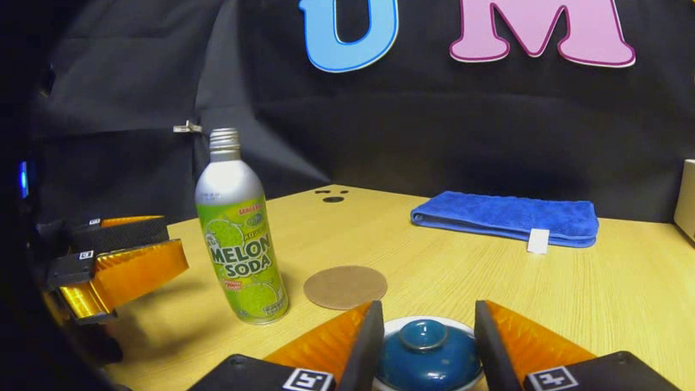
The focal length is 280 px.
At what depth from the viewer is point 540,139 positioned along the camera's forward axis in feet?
1.512

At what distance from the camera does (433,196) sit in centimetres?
71.7

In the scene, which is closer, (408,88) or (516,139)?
(516,139)

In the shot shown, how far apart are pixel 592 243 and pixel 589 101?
0.319m

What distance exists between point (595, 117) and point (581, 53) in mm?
153

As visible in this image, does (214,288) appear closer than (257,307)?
No

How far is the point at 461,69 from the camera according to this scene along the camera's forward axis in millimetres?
513

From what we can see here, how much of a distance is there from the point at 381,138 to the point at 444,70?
10.84 inches

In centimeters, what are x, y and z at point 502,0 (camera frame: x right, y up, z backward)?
(28.0, 46.8, -36.8)

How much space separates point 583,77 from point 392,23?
47.2 cm

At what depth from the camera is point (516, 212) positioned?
18.91 inches

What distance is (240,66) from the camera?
37.53 inches

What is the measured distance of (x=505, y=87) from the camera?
0.465 meters

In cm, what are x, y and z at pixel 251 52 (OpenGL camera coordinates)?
(-43.8, 63.0, -94.7)

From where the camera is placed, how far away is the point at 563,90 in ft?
1.245

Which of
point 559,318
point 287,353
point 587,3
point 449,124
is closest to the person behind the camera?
point 287,353

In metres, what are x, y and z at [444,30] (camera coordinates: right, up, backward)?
(0.190, 0.425, -0.492)

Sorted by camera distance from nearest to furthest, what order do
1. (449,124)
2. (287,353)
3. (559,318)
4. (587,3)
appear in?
(287,353)
(559,318)
(587,3)
(449,124)

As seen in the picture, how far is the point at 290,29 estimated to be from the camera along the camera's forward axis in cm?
78.0

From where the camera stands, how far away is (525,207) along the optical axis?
19.47 inches

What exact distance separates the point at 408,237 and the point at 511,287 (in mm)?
233

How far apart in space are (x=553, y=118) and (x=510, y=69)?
15.0 centimetres
